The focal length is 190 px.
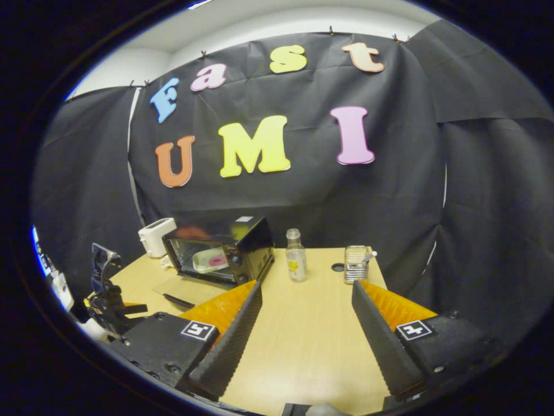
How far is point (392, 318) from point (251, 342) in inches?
15.32

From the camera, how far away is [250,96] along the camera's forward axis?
0.78 metres

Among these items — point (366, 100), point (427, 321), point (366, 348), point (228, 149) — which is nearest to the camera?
point (427, 321)

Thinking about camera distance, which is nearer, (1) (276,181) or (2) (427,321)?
(2) (427,321)

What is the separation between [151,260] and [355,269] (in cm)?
96.7

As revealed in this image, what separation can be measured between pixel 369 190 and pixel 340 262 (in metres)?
0.39

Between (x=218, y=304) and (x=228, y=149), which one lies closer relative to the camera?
(x=218, y=304)

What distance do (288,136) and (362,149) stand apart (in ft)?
1.11

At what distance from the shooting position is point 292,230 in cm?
52.6

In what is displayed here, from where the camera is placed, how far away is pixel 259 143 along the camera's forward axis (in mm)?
832

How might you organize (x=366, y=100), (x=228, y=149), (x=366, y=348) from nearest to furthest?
(x=366, y=348) → (x=366, y=100) → (x=228, y=149)

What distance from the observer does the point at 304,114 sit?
747mm

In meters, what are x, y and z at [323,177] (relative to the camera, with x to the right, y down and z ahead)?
(0.202, -0.156, 0.788)

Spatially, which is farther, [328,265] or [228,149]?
[228,149]

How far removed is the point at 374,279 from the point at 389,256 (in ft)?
1.39

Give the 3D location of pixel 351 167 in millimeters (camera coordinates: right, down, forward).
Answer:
(321, -202, 743)

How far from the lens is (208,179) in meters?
0.94

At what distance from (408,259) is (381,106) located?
88.4cm

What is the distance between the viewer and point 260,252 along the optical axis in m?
0.58

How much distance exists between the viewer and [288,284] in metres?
0.53

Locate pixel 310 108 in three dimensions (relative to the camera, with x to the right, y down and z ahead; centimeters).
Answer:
(13.5, -52.1, 73.3)

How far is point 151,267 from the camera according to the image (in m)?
0.71

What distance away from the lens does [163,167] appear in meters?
1.01
